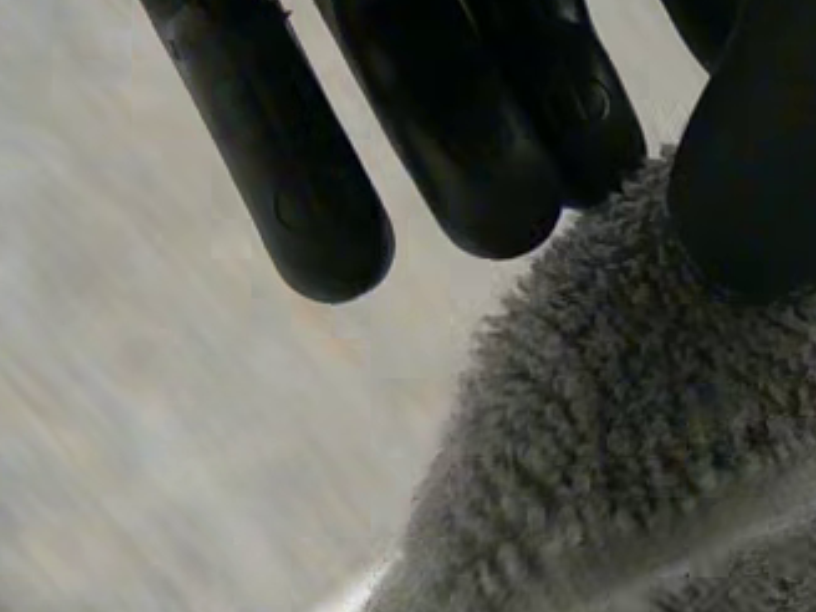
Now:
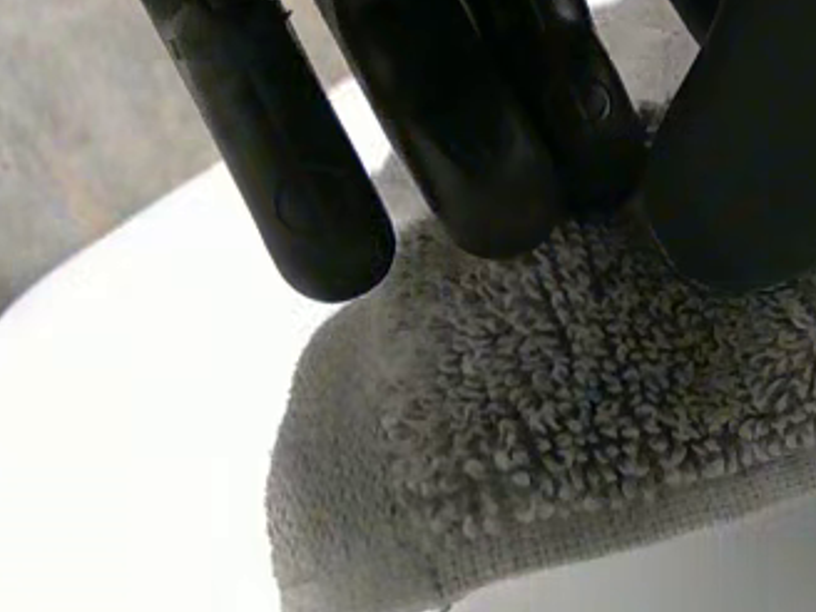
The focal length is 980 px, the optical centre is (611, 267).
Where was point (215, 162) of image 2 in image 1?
[344, 584]
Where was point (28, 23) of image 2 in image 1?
[173, 473]
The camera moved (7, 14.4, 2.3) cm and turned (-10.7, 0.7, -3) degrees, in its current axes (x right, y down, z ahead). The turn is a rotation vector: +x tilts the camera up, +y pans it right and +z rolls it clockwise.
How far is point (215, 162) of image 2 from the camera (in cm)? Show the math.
In image 1: (344, 584)
Lens distortion: small
Corrected for the turn = (344, 584) rotated by (10.7, -0.7, 3) degrees = (331, 378)
Parallax in y = 378 − 162 = 216 px
Pixels from centre = 378 − 267 = 111 px
Depth = (focal length × move down − pixels from centre × move ahead) / parallax = (980 × 14.4 − 111 × 2.3) / 216 = (14112 − 255.3) / 216 = 13856.7 / 216 = 64.2 cm
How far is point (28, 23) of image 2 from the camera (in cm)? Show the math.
In image 1: (173, 473)
Lens distortion: small
Corrected for the turn = (173, 473) rotated by (10.7, -0.7, 3) degrees = (162, 265)
Parallax in y = 265 − 23 = 242 px
Pixels from centre = 265 − 267 = -2 px
Depth = (focal length × move down − pixels from centre × move ahead) / parallax = (980 × 14.4 − (-2) × 2.3) / 242 = (14112 − (-4.6)) / 242 = 14116.6 / 242 = 58.3 cm
